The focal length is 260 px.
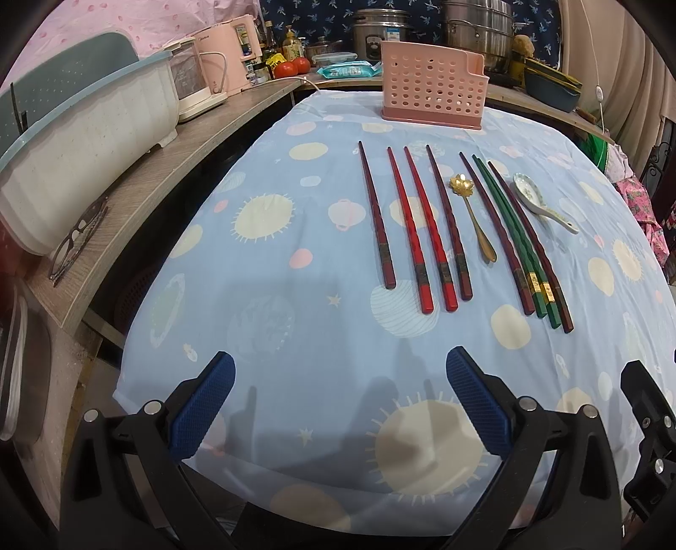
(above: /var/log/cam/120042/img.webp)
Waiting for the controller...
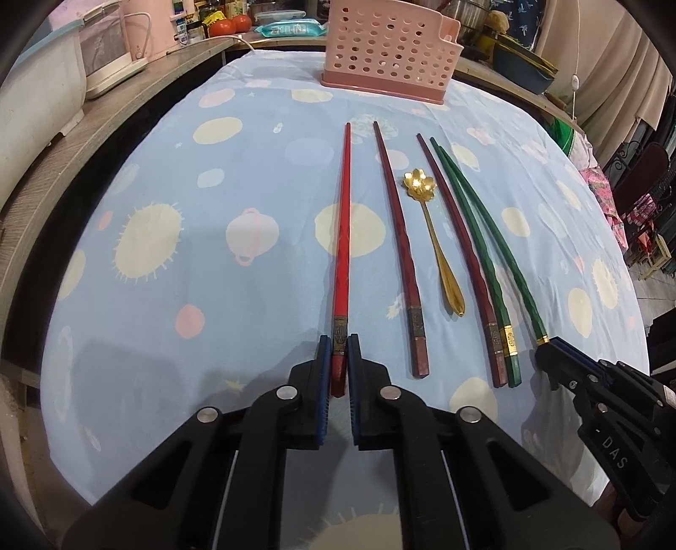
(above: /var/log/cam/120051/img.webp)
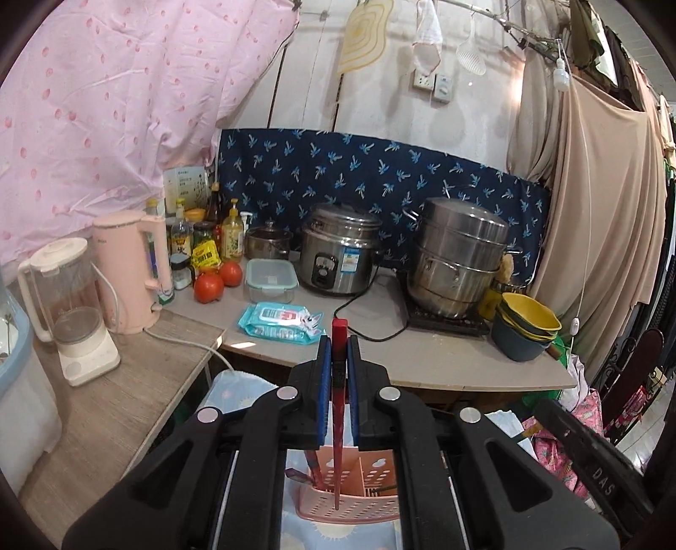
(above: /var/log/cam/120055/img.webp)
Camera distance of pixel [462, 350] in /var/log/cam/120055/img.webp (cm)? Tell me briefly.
Roughly 65.3 cm.
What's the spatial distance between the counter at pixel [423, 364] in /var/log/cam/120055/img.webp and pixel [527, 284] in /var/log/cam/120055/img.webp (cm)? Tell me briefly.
approx 69.1 cm
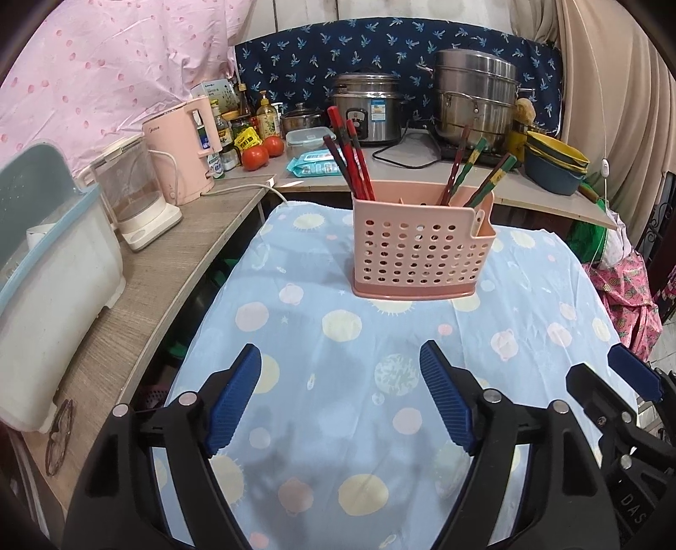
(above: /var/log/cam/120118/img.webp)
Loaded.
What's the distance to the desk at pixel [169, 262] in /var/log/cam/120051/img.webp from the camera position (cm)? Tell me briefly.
Estimated at 14.2 cm.
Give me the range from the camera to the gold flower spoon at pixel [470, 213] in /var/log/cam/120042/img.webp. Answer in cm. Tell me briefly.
About 22.5 cm.
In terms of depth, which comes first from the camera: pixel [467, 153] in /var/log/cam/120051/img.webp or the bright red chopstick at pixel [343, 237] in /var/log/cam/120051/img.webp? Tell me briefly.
The bright red chopstick at pixel [343, 237] in /var/log/cam/120051/img.webp, I think.
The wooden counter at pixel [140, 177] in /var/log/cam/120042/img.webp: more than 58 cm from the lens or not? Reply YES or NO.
NO
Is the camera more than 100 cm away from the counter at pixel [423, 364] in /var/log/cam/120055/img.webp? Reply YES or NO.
NO
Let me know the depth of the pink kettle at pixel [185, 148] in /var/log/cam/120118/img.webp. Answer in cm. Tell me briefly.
Approximately 47.8 cm.
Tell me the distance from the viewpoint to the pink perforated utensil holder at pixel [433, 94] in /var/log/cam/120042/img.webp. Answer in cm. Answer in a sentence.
That's 33.1 cm.
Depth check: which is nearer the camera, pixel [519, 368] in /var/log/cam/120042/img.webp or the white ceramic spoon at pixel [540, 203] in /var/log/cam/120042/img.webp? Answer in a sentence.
Pixel [519, 368] in /var/log/cam/120042/img.webp is the nearer one.
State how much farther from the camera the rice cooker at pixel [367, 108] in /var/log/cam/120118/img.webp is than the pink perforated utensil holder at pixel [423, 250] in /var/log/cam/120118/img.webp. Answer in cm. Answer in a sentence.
Depth difference is 39.6 cm.
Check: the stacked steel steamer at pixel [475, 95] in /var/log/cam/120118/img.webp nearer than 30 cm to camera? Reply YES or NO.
NO
